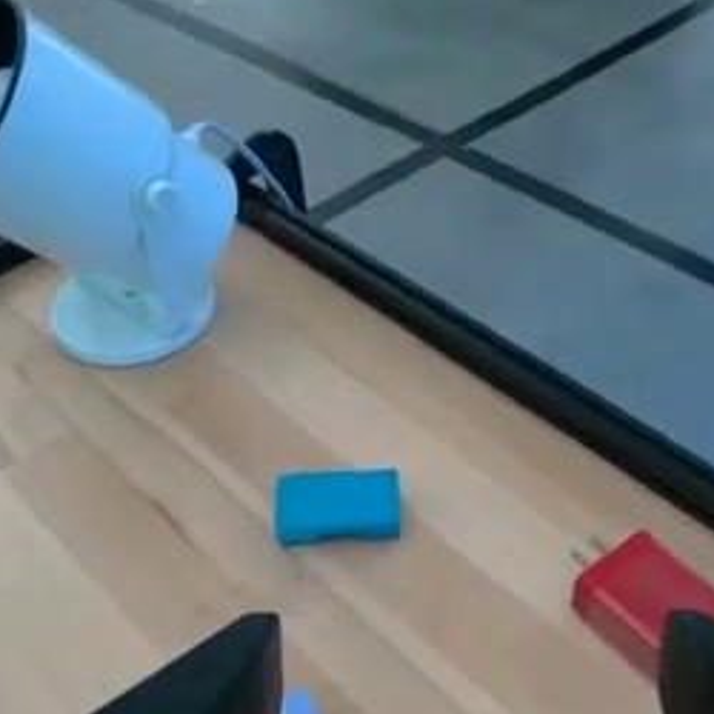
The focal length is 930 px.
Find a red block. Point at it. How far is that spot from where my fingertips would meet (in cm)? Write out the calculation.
Where the fingertips would meet: at (485, 651), depth ≈ 10.9 cm
Red block: at (638, 584), depth ≈ 41.8 cm
Ahead = object depth - fingertip depth = 41.8 - 10.9 = 30.9 cm
Right of the fingertips ≈ 9.9 cm
Down from the fingertips ≈ 2.2 cm
Distance = √(ahead² + right² + down²) = √(30.9² + 9.9² + 2.2²) = 32.5 cm
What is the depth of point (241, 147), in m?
0.641
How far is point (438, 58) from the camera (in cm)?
269.1
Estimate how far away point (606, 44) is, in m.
2.695
